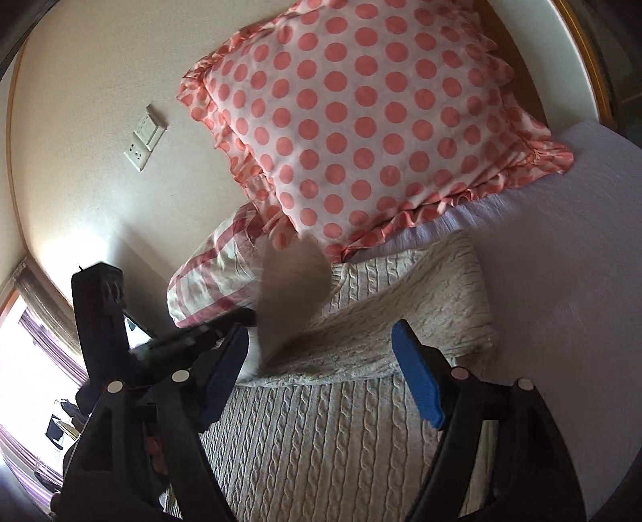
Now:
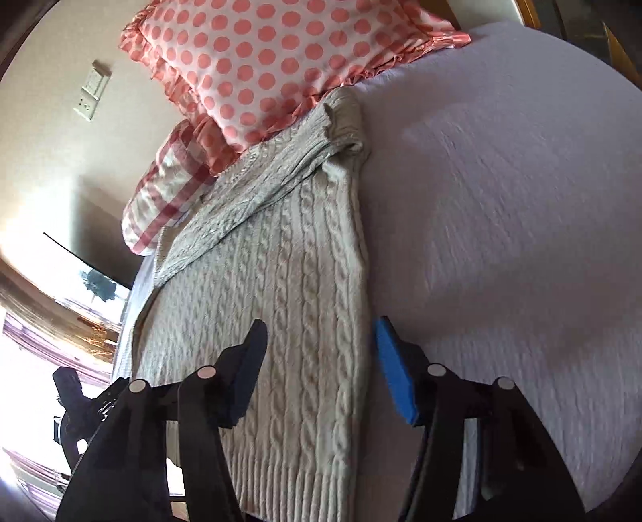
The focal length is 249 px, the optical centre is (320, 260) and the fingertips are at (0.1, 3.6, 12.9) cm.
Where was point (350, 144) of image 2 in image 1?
[482, 344]
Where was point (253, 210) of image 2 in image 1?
[352, 378]
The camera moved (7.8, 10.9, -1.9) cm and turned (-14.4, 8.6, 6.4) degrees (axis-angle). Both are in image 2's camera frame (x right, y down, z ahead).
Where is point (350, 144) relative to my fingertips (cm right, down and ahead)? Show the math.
Match in image 1: (482, 344)
Lens distortion: too large to triangulate
Depth by eye ≈ 19.6 cm
Right of the camera ≈ 2.6 cm
Down from the camera ≈ -10.0 cm
Offset = (right, down, depth) − fingertips = (2.6, -10.0, 19.6) − (0.1, 3.6, 12.9) = (2.5, -13.6, 6.7) cm
Would the fingertips close on that exact spot? no
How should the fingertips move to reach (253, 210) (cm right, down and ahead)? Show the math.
Match in image 1: (352, 378)
Lens distortion: too large to triangulate
Depth by eye ≈ 26.2 cm
Right of the camera ≈ -7.3 cm
Down from the camera ≈ -5.5 cm
Offset = (right, down, depth) − fingertips = (-7.3, -5.5, 26.2) − (0.1, 3.6, 12.9) = (-7.4, -9.1, 13.3) cm
Would the fingertips close on that exact spot? no
